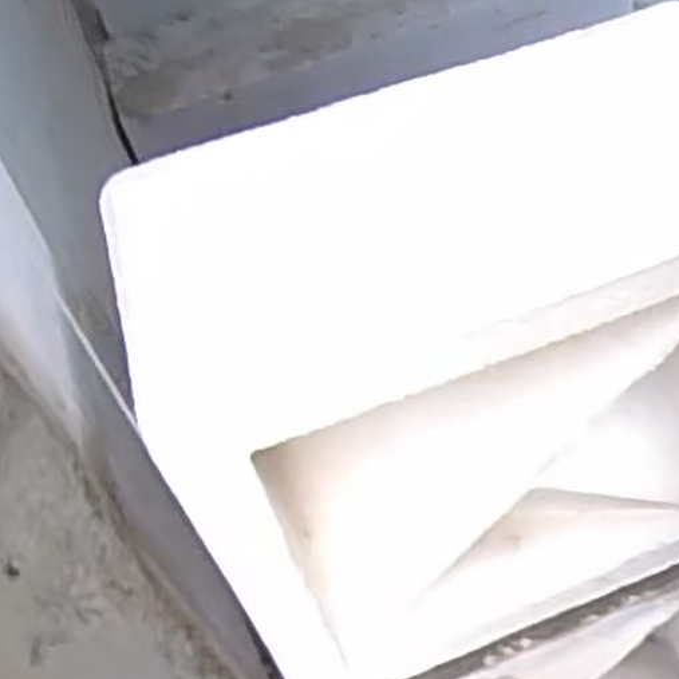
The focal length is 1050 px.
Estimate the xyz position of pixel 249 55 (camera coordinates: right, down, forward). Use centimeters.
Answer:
(-9.8, -31.2, 113.8)

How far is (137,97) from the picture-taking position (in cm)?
113.0

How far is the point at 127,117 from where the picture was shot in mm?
1104

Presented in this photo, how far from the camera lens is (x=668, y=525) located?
41.0 centimetres

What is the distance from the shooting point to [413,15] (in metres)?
1.102

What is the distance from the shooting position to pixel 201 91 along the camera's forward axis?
111.2cm

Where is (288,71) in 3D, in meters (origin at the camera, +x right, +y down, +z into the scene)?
(-0.055, -0.286, 1.107)

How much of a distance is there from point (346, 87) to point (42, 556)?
35.46 inches

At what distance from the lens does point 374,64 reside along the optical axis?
3.634 ft

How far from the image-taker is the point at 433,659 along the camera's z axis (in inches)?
16.44

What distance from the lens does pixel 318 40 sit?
112.0cm

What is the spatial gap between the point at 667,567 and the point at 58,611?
242 mm

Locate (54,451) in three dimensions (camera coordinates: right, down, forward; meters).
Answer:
(-0.066, 0.025, 0.261)

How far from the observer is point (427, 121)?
32.2 cm
